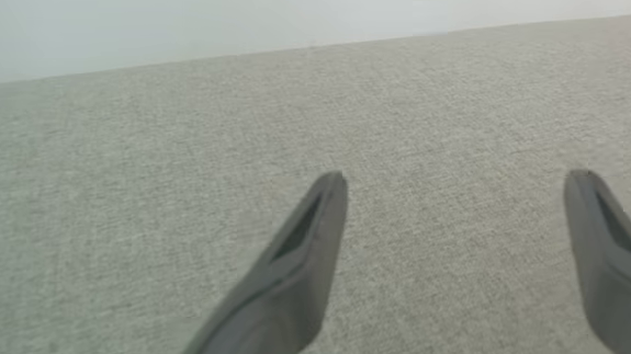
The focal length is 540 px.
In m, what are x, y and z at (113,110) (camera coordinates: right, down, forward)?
(-0.088, -0.030, 0.267)

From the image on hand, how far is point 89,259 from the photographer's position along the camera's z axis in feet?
0.59

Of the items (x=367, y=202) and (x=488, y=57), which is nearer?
(x=367, y=202)

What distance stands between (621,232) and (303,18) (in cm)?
46.4

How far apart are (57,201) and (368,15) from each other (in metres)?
0.39

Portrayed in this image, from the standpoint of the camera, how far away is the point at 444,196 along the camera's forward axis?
0.19 metres

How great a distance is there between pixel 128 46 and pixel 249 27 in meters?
0.10

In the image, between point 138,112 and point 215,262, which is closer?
point 215,262

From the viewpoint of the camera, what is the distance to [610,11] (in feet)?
1.98

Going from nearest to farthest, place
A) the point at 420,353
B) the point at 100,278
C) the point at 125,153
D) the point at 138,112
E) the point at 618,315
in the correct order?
1. the point at 618,315
2. the point at 420,353
3. the point at 100,278
4. the point at 125,153
5. the point at 138,112

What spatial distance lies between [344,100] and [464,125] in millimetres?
62

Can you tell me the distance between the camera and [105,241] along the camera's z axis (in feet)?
0.61

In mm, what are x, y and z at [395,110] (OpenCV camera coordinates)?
(38, -32, 255)

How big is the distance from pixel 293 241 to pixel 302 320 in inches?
0.50

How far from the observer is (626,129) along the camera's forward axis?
0.749 ft

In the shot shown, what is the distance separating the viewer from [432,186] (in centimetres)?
20.0

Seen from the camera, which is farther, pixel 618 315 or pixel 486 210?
pixel 486 210

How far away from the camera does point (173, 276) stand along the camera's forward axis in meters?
0.17

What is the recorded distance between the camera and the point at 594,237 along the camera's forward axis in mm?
84

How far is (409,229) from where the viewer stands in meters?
0.18

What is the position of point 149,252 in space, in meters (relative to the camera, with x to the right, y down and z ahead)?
(-0.049, 0.023, 0.180)

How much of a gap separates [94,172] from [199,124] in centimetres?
4.8

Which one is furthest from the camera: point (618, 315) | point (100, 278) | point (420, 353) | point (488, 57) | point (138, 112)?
point (488, 57)
